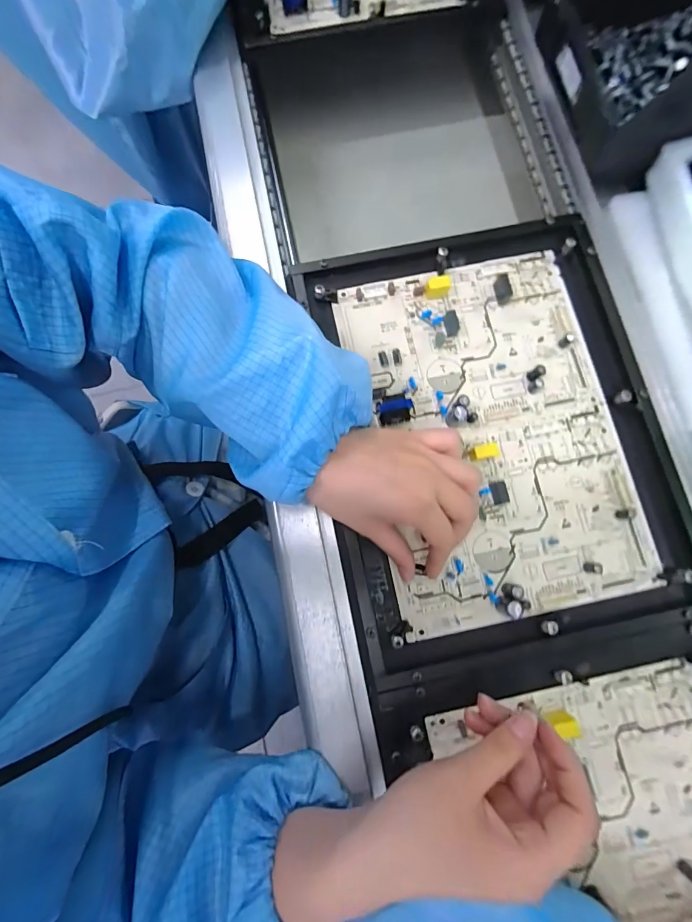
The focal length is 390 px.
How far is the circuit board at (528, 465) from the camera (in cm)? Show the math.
Opposite edges: (463, 265), (533, 616)
True size ~ 28.2 cm
Size in pixels = sqrt((533 - 463)**2 + (616 - 265)**2) = 358 px
Distance = focal length * true size / size in pixels = 390 * 28.2 / 358 = 30.7 cm
